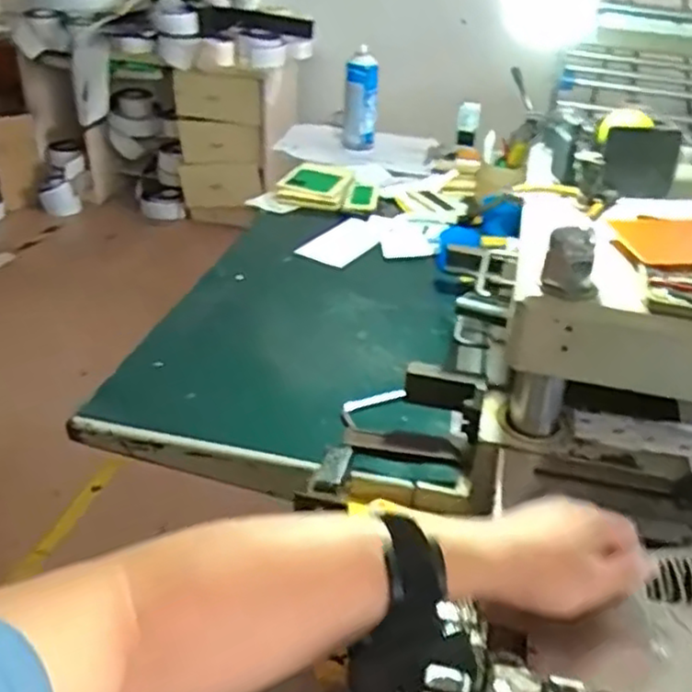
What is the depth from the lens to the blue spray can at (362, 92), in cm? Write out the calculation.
Opposite edges: (364, 44), (357, 150)
Physical span across the view ≈ 22.1 cm
Span in the image = √((364 - 357)² + (150 - 44)²) = 106 px
Focal length ≈ 710 px
Distance from the camera = focal length × physical span / span in the image = 710 × 22.1 / 106 = 148.0 cm
